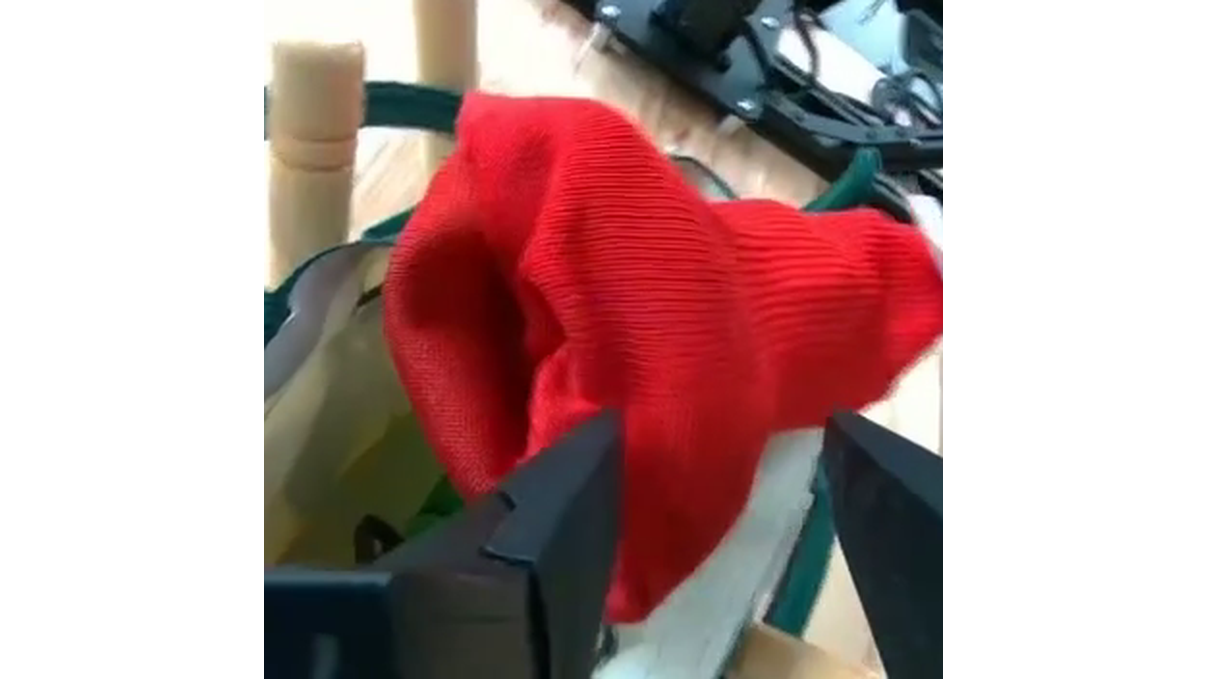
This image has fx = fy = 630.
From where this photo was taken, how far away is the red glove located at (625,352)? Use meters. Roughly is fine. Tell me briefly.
From the viewpoint of this photo, the red glove located at (625,352) is 0.11 metres away.

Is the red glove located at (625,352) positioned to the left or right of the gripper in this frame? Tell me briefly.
Relative to my fingers, the red glove located at (625,352) is on my left.

